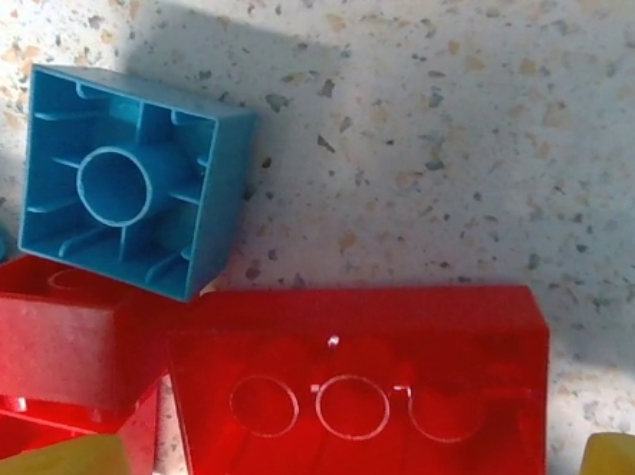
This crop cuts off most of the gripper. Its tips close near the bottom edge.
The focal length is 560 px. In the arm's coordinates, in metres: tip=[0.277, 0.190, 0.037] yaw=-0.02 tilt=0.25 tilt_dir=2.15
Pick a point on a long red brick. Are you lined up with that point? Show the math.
Long red brick: at (358, 392)
Spot straight below the gripper: (358, 439)
Offset right in the image ≈ 0.000 m
Offset up in the image ≈ 0.008 m
Image right, in the arm's axes = (cos(yaw), sin(yaw)) = (cos(-0.02), sin(-0.02)) = (1.000, -0.020)
Image up, in the arm's axes = (-sin(yaw), cos(yaw)) = (0.020, 1.000)
Move = offset right * image right + offset up * image up = 0.000 * (1.000, -0.020) + 0.008 * (0.020, 1.000) = (0.000, 0.008) m
Target = tip + move = (0.277, 0.190) + (0.000, 0.008) = (0.277, 0.198) m
Distance to move = sqrt(0.000^2 + 0.008^2) = 0.008 m
Lined up (within 0.02 m)? 0.008 < 0.02, so yes
